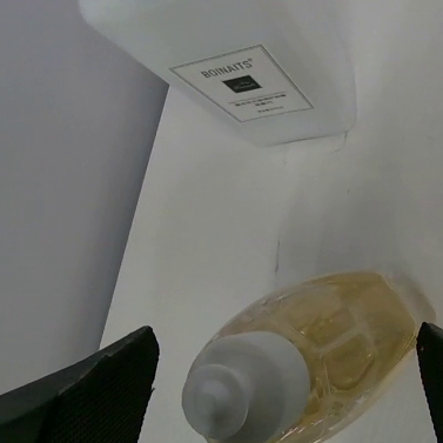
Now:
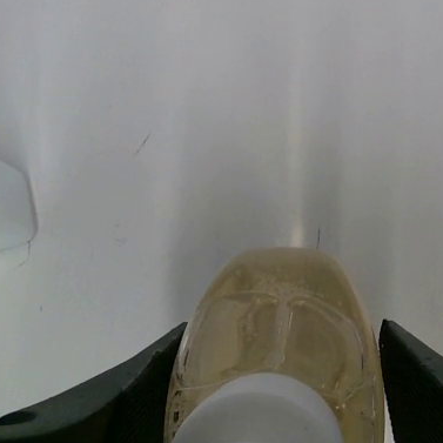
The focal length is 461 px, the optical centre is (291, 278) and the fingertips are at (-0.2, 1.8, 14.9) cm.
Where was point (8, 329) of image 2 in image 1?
[318, 205]
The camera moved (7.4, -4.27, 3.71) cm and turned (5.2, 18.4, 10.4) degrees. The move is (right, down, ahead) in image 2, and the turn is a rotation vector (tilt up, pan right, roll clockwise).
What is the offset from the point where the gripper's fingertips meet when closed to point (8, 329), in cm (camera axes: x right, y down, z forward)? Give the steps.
Match in image 1: (318, 205)
Lens distortion: small
Without the rotation = (318, 205) rotated by (-5.2, -18.4, -10.4) degrees = (158, 256)
Disparity in x = 158 - 8 = 150 px
Pixels from centre = 158 - 291 = -133 px
Depth = (focal length * move right - pixels from centre * move ahead) / disparity = (461 * 7.4 - (-133) * 3.71) / 150 = (3411.4 - (-493.43)) / 150 = 3904.83 / 150 = 26.0 cm
Right of the camera ~ -16.2 cm
Down from the camera ~ 2.9 cm
Offset = (right, down, depth) - fingertips = (-16.2, 2.9, 26.0) - (-0.2, 1.8, 14.9) = (-16.0, 1.1, 11.1) cm
If I closed now, would that point be between the fingertips? no
